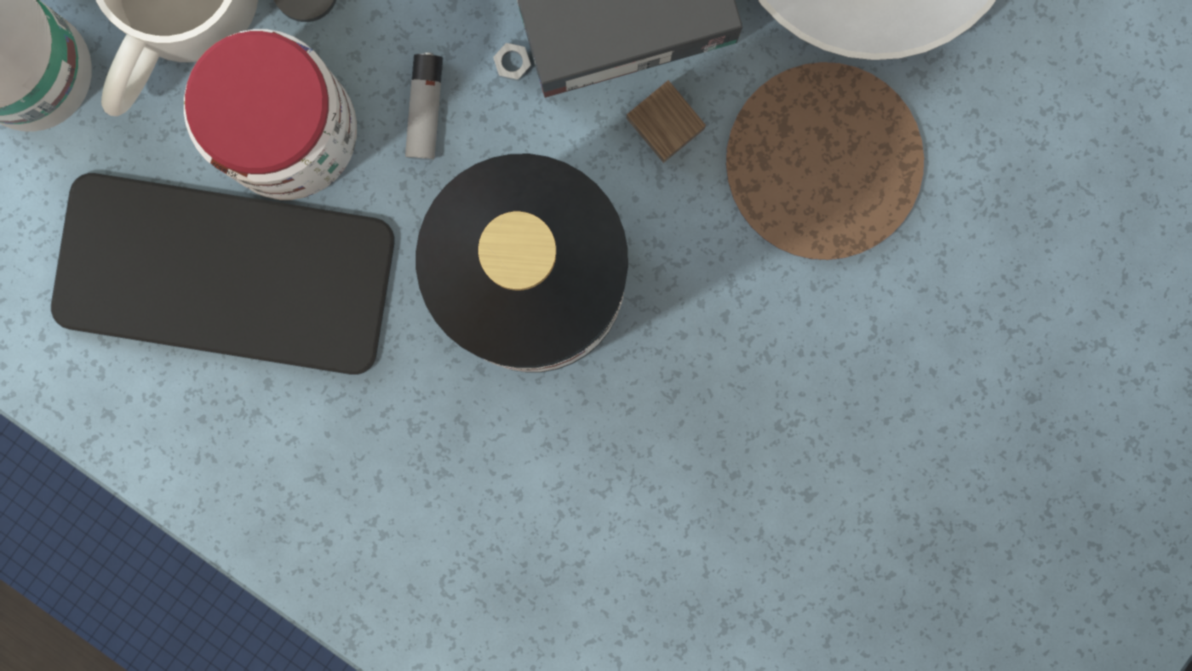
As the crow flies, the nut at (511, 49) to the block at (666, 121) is 0.08 metres.
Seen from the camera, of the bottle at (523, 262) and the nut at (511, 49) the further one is the nut.
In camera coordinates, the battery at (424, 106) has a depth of 1.55 metres.
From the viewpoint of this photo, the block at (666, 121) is 1.54 metres away.
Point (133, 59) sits 1.49 metres from the camera.
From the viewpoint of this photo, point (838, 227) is 1.56 metres away.
